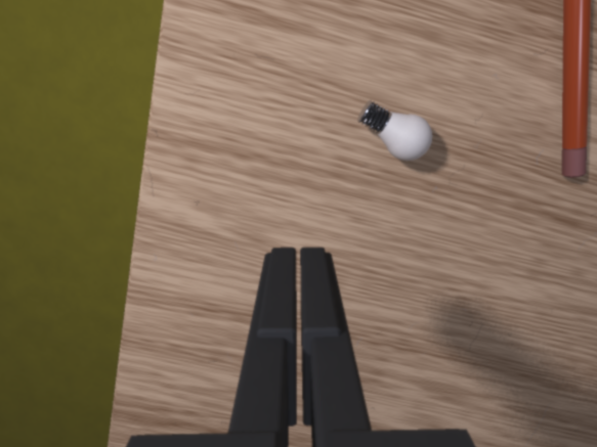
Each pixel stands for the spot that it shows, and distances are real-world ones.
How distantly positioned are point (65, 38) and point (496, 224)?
1031mm

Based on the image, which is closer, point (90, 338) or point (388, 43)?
point (388, 43)

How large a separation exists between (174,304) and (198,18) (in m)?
0.152

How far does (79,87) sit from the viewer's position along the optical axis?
898mm

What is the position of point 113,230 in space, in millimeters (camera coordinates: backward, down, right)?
(-1016, 19, -509)

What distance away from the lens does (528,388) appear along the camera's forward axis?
0.238 metres

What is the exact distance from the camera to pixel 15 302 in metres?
1.084

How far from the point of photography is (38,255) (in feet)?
3.404

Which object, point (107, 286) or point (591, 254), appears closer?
point (591, 254)

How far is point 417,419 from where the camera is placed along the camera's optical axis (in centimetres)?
24.5

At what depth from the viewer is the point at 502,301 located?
0.713 feet

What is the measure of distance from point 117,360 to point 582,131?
128.7 centimetres

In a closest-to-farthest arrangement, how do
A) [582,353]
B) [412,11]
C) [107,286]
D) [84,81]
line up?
[412,11], [582,353], [84,81], [107,286]

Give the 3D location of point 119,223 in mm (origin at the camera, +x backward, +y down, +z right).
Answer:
(-1010, 0, -489)

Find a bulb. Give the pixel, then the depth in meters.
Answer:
[398, 131], 0.167 meters

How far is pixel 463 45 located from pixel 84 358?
1321mm

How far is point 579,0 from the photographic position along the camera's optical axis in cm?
15.9

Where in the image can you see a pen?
(576,71)

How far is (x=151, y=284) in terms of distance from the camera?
8.35 inches
